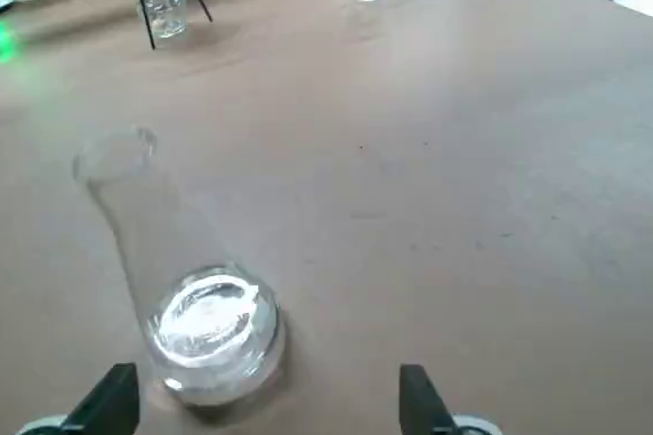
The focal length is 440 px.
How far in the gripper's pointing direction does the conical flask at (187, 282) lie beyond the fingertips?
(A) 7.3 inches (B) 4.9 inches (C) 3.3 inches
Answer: B
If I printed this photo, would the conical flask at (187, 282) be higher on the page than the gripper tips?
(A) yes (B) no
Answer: A
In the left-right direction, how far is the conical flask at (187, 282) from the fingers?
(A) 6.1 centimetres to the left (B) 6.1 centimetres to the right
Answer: A
